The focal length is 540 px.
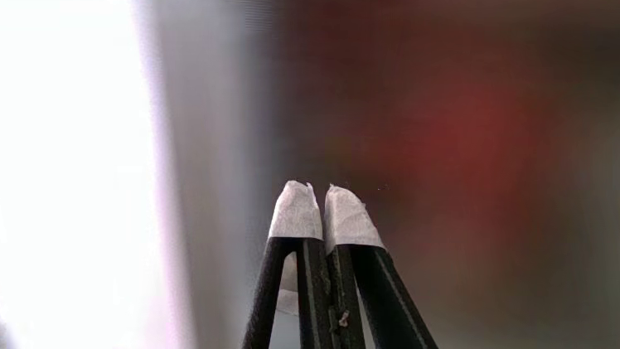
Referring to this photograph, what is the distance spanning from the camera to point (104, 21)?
684mm

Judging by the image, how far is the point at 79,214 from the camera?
850 millimetres

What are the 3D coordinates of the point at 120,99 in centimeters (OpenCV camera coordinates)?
(-25.8, -10.2, 72.8)

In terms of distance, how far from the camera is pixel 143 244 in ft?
2.738

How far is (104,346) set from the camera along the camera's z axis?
996 mm

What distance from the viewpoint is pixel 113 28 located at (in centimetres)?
68.3

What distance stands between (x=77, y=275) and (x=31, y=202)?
0.152 m

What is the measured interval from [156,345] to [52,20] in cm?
56.6

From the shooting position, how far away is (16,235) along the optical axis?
929mm

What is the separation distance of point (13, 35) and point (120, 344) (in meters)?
0.566

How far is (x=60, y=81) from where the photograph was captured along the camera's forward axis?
747 mm

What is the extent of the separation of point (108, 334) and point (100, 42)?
0.554m

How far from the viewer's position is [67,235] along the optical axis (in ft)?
2.898

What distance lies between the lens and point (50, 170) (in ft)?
2.717

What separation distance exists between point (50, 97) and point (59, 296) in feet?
1.343

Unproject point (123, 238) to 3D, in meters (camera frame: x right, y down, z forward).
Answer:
(-0.301, 0.103, 0.844)

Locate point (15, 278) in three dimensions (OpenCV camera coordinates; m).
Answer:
(-0.572, 0.201, 0.991)
